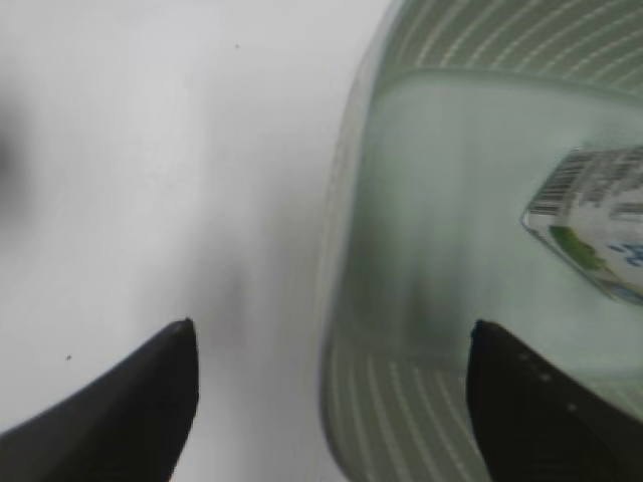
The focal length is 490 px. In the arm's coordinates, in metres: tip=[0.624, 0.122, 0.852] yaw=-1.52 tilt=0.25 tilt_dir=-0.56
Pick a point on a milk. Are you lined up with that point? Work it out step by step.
Milk: at (593, 226)
Going straight down, the gripper lands at: (300, 274)
Offset right in the picture ≈ 0.100 m
Offset up in the picture ≈ 0.025 m
Picture right, in the arm's axes = (cos(yaw), sin(yaw)) = (cos(-1.52), sin(-1.52)) = (0.051, -0.999)
Picture up, in the arm's axes = (-sin(yaw), cos(yaw)) = (0.999, 0.051)
Move = offset right × picture right + offset up × picture up = 0.100 × (0.051, -0.999) + 0.025 × (0.999, 0.051) = (0.030, -0.099) m
Target = tip + move = (0.624, 0.122) + (0.030, -0.099) = (0.654, 0.023) m
Length of the move = √(0.030² + (-0.099)²) = 0.103 m
Lined up (within 0.02 m)? 0.103 ≥ 0.02, so no
